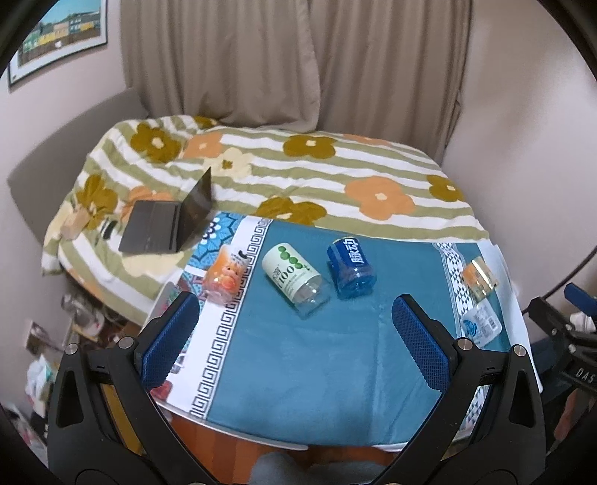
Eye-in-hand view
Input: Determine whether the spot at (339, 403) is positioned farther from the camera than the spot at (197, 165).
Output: No
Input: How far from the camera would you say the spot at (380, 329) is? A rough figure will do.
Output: Around 34cm
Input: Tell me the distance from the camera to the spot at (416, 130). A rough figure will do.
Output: Around 133cm
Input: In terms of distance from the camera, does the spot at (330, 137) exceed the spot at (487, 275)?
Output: Yes
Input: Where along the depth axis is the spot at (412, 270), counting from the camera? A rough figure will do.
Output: Around 42cm
